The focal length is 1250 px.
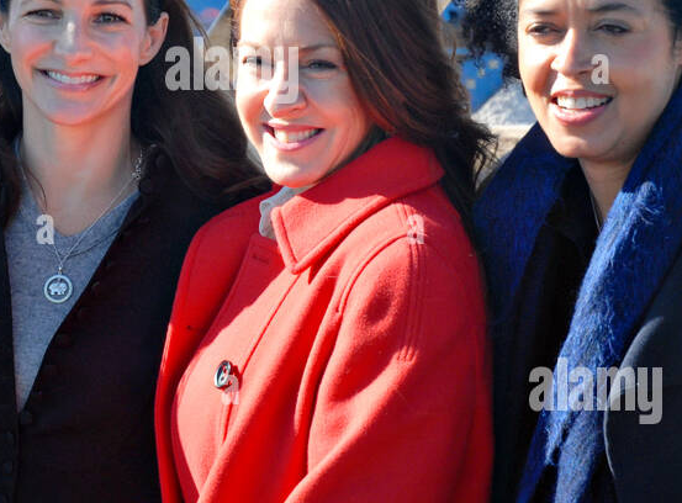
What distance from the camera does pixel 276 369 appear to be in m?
1.61

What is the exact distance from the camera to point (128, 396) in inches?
71.2

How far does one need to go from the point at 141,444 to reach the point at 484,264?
0.56 m

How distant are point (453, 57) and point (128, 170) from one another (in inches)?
21.4

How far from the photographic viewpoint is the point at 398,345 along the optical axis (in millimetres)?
1550

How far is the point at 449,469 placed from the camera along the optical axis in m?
1.59

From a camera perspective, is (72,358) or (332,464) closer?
(332,464)

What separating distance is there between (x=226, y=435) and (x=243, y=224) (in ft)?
1.08

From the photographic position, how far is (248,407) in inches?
63.5

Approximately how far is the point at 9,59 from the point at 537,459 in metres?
1.06

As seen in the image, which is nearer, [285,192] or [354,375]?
[354,375]

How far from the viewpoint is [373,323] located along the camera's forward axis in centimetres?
155

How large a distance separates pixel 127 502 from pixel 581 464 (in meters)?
0.65

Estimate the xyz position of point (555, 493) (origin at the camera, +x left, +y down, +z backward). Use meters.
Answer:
(-0.26, 0.30, -1.63)

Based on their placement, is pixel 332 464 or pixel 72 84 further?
pixel 72 84

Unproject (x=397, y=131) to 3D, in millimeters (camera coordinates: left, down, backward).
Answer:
(-78, -166, -1732)

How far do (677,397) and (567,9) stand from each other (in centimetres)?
51

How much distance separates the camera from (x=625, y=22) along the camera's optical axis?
1649 mm

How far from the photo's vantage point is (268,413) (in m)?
1.61

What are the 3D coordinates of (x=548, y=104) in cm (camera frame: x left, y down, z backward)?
(-28, -20, -170)

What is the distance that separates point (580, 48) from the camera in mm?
1650
